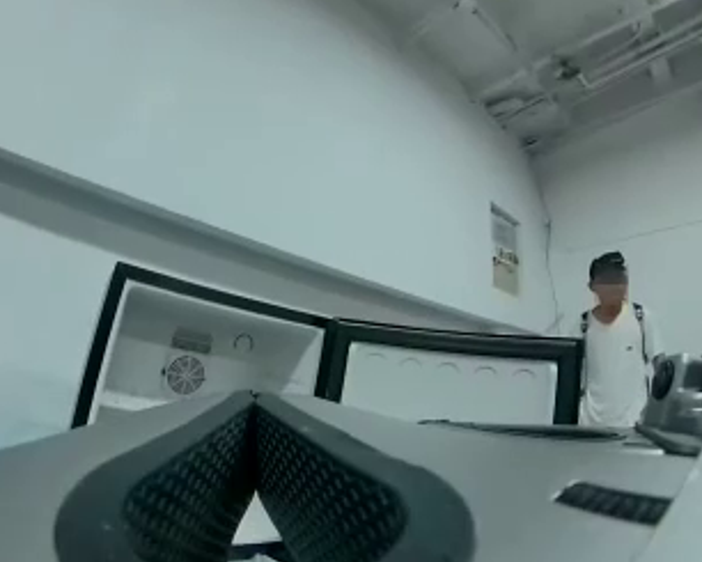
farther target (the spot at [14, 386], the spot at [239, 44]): The spot at [239, 44]
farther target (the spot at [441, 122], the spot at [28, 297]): The spot at [441, 122]
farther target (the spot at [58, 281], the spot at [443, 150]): The spot at [443, 150]
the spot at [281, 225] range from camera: 1203 mm
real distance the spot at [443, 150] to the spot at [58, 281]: 2023 mm
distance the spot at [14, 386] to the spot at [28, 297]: 273 mm
